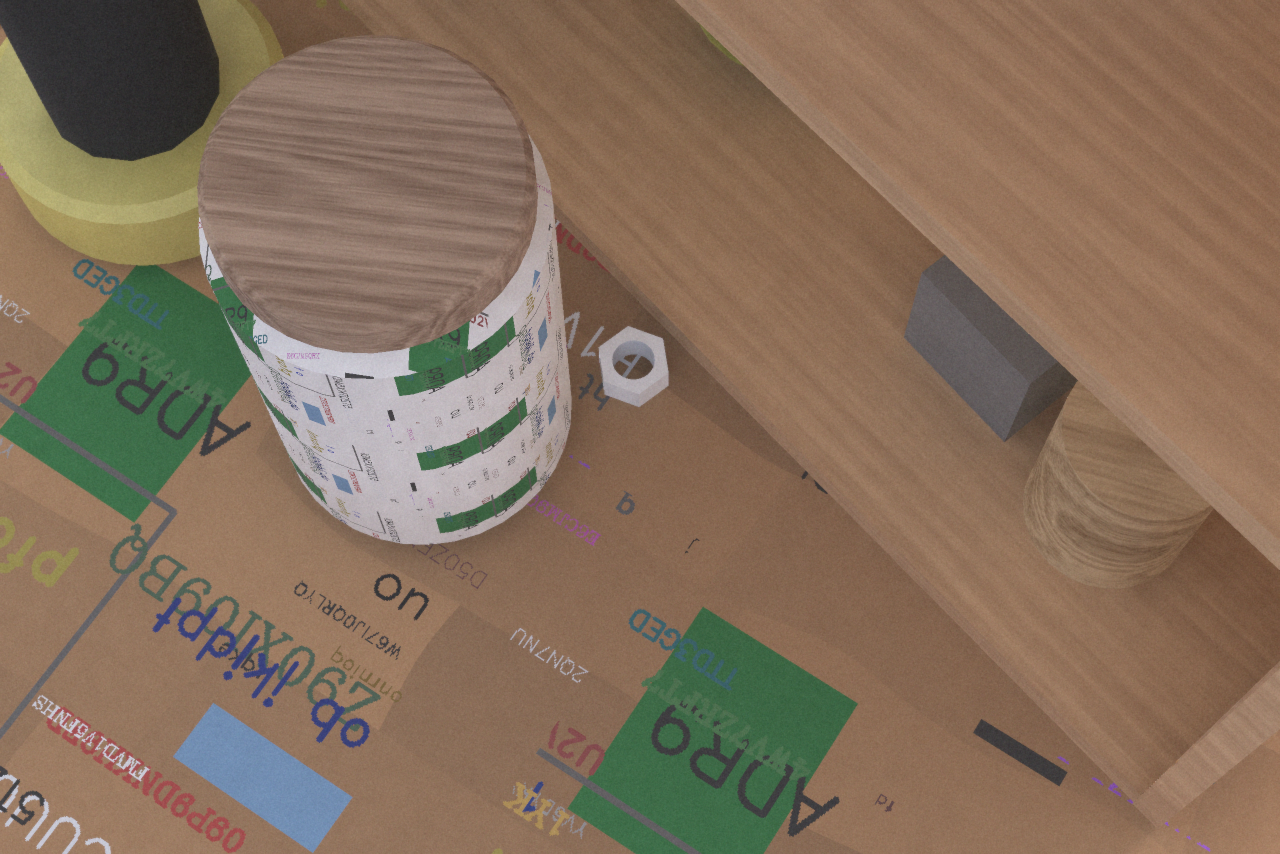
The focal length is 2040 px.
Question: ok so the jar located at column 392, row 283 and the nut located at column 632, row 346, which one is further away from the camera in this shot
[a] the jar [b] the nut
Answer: [b]

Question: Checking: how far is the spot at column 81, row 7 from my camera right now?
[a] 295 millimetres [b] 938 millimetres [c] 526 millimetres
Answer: [c]

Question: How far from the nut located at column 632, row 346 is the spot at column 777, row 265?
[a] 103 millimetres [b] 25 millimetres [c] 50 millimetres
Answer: [c]

